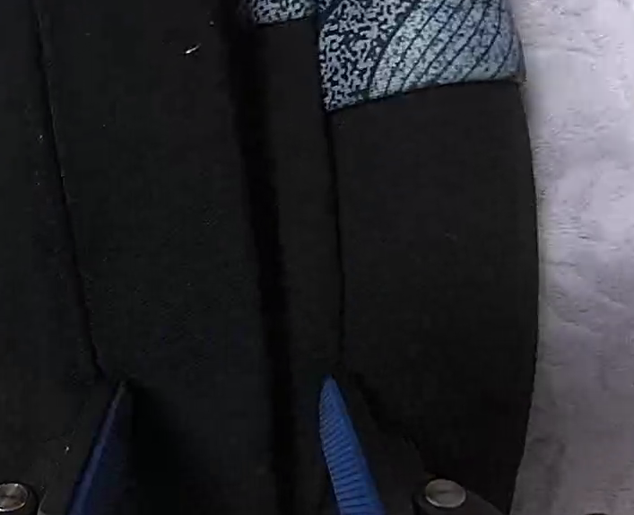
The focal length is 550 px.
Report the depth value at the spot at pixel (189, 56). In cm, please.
~11.0cm

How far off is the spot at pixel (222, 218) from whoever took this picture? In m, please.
~0.115m

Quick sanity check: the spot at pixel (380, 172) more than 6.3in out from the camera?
no

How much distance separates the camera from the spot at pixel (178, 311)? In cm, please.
~11.9cm

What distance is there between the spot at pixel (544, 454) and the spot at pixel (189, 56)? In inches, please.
~4.9in

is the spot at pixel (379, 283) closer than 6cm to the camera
no

